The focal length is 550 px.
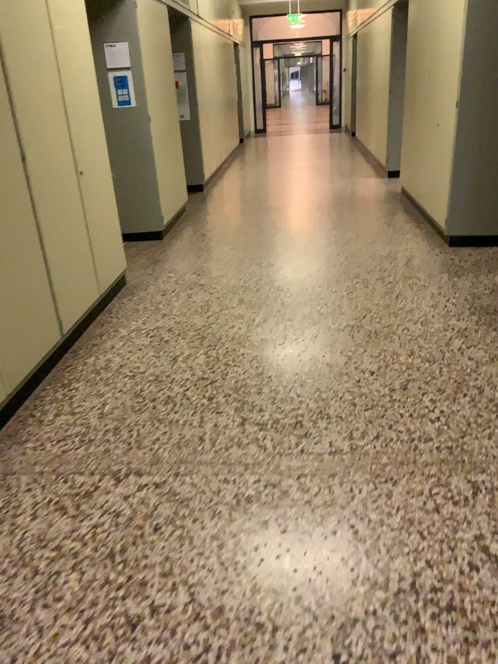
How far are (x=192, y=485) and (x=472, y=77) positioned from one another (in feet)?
12.4

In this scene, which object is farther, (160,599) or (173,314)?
(173,314)

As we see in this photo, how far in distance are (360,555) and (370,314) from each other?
2.01 m

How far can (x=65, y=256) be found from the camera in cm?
318

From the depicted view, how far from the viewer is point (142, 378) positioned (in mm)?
2955

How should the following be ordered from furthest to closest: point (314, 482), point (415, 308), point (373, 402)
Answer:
point (415, 308) → point (373, 402) → point (314, 482)

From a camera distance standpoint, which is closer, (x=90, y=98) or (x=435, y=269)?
(x=90, y=98)

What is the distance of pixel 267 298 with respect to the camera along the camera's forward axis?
12.9 feet

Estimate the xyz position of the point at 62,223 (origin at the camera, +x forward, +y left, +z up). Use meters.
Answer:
(3.16, 1.07, 0.59)

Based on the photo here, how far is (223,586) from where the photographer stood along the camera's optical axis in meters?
1.71

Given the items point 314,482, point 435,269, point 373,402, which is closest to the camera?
point 314,482

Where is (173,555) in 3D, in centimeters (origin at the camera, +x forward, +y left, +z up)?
(183, 25, -77)

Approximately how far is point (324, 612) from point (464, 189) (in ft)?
12.5

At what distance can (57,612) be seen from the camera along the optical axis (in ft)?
5.43

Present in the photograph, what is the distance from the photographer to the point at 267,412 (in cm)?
261

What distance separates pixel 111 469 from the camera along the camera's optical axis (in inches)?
89.1

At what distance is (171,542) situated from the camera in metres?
1.89

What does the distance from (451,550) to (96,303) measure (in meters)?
2.73

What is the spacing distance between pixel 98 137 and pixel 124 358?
1.68 m

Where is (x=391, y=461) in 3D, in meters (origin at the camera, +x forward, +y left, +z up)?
(2.21, -0.58, -0.55)

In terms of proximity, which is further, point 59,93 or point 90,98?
point 90,98

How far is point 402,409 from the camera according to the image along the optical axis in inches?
101

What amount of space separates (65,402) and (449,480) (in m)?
1.83
